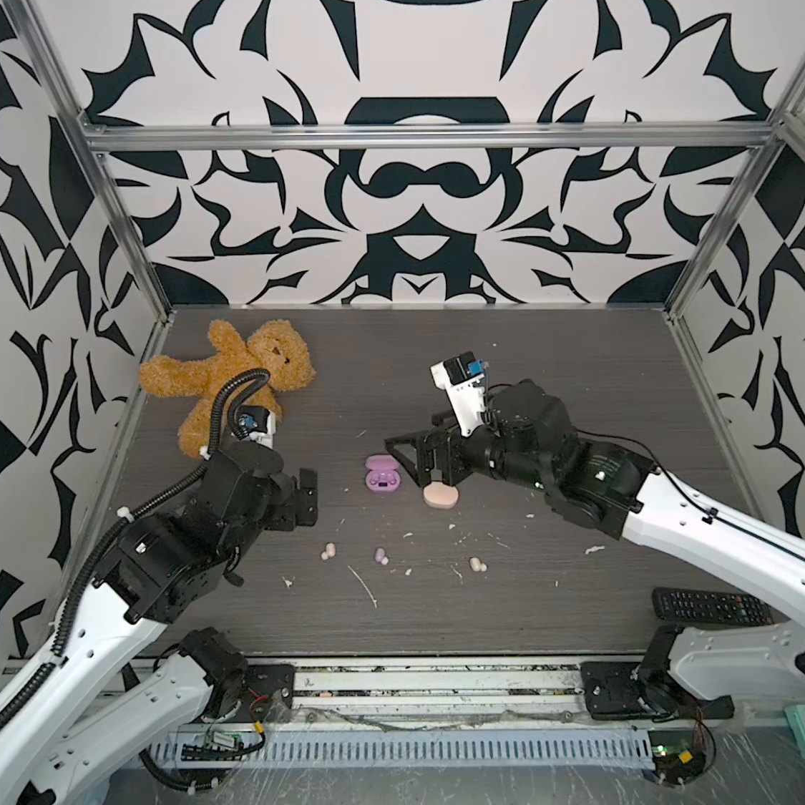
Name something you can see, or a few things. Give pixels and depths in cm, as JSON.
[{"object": "aluminium frame corner post", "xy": [713, 245], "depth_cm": 112.8}, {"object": "white cable duct", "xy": [283, 745], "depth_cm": 71.7}]
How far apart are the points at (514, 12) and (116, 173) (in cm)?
75.3
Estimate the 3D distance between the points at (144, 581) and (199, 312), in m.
0.891
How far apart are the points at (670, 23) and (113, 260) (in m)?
1.066
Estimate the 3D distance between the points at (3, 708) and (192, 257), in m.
0.920
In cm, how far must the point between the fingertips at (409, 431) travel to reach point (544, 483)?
21.6
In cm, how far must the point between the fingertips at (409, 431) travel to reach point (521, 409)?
21.7
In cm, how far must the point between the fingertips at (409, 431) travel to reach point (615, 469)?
27.0
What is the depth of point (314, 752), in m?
0.715
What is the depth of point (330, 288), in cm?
125.5
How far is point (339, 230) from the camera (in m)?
1.130
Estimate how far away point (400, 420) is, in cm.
105.1
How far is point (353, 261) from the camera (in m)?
1.195
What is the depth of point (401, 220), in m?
1.119
